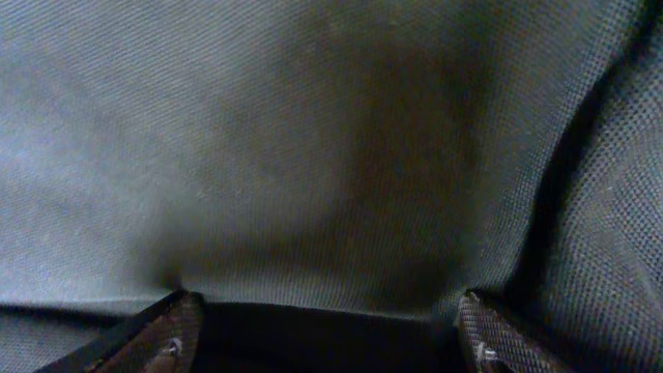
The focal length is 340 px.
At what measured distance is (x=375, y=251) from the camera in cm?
9.2

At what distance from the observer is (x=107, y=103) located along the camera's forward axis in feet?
0.285

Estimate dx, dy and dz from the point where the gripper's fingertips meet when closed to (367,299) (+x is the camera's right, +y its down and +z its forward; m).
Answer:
(0.011, -0.002, 0.002)

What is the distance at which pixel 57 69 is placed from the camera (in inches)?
3.36

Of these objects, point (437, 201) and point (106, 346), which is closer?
point (106, 346)

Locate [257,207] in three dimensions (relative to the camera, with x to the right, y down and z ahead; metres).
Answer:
(-0.020, 0.006, 0.093)

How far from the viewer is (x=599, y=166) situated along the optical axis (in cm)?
7.2

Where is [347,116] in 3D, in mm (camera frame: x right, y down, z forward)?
(5, -17, 83)

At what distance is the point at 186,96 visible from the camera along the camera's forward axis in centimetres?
8.5

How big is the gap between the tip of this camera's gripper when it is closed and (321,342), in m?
0.016

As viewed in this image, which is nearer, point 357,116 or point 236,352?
point 357,116

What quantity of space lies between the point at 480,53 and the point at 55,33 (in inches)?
4.03

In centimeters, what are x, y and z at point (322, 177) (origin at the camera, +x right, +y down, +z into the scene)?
(-0.1, -0.2, 8.8)

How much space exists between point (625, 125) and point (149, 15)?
10.8 cm

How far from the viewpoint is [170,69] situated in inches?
3.26

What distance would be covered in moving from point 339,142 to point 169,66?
0.151ft

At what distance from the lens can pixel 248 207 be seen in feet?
0.305

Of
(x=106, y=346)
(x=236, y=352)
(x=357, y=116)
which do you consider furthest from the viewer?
(x=236, y=352)

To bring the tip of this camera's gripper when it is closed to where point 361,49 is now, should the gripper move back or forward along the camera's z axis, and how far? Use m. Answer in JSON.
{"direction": "back", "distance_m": 0.017}

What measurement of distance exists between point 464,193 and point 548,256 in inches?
0.99

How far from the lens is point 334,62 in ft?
0.259

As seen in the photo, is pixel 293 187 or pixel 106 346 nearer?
pixel 106 346

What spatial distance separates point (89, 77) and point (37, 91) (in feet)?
0.052

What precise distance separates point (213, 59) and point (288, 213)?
0.043 metres

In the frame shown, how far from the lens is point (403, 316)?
3.83 inches

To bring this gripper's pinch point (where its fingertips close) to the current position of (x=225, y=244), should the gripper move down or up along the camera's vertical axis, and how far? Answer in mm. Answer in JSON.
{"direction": "up", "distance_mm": 18}

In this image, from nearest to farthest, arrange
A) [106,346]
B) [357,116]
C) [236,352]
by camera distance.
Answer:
[106,346] → [357,116] → [236,352]
